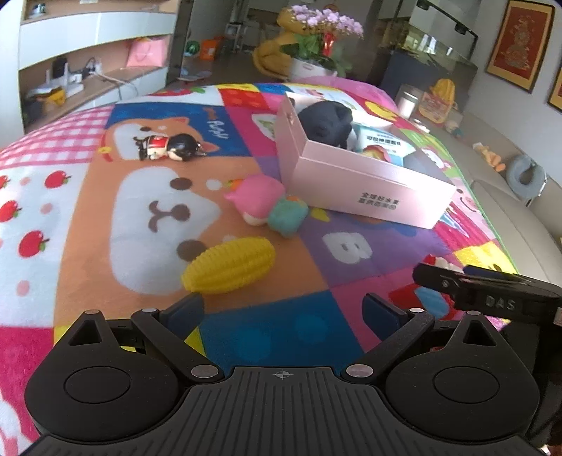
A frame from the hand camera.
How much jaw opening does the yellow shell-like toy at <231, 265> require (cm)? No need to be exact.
3 cm

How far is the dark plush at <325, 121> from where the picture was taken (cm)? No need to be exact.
33 cm

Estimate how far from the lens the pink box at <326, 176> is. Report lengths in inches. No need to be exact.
10 in

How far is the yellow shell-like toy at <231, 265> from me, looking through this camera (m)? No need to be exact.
0.16 m

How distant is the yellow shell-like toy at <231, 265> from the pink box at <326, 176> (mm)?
133 mm

